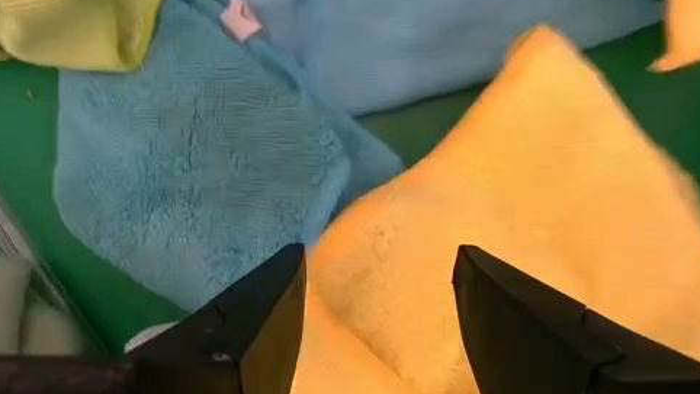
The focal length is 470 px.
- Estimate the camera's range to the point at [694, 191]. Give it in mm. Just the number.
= 211
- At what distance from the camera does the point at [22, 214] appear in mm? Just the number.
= 218
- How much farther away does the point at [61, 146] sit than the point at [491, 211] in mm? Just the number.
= 34
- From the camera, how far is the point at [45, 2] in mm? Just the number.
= 156
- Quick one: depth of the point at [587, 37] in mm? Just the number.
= 197
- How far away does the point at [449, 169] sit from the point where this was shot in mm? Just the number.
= 171
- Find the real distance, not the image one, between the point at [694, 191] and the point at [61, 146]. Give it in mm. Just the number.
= 278
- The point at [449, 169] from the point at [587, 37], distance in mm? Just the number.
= 88
